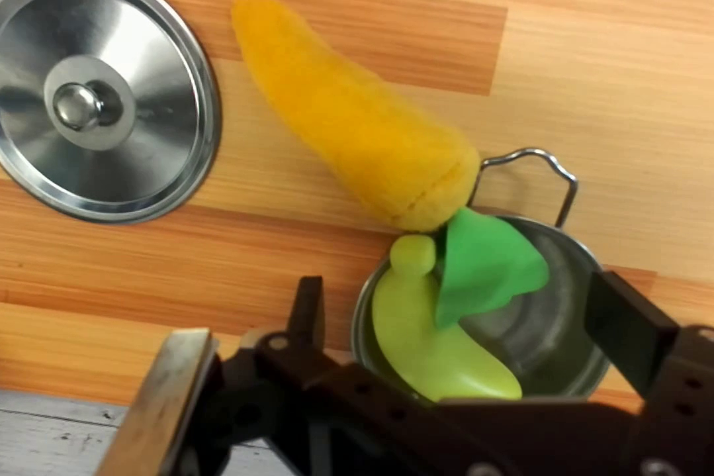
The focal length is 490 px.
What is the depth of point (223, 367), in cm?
11.3
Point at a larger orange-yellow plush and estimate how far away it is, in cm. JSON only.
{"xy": [355, 124], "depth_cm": 16.7}
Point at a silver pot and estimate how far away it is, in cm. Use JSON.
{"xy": [548, 330], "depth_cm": 20.6}
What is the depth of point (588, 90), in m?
0.18
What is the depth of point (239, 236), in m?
0.21
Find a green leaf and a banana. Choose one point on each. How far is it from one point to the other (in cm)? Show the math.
Green leaf: pixel (488, 263), depth ~ 17.6 cm
Banana: pixel (425, 343), depth ~ 18.4 cm
Difference in the image plane ~ 3.8 cm
Depth difference = 18.4 - 17.6 = 0.8 cm
Distance = sqrt(difference in the image plane**2 + depth difference**2) = sqrt(3.8**2 + 0.8**2) = 3.9 cm
